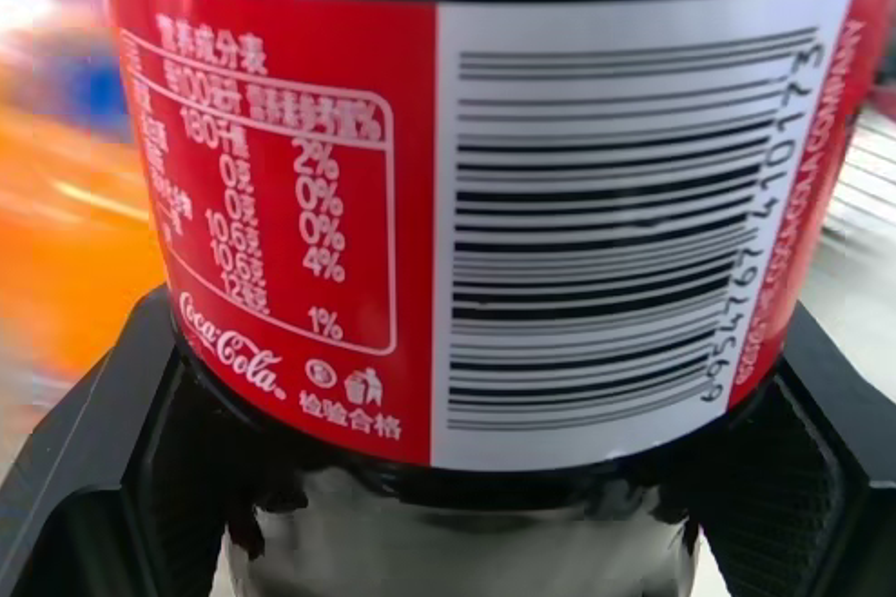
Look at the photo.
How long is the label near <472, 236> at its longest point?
around 5.4 centimetres

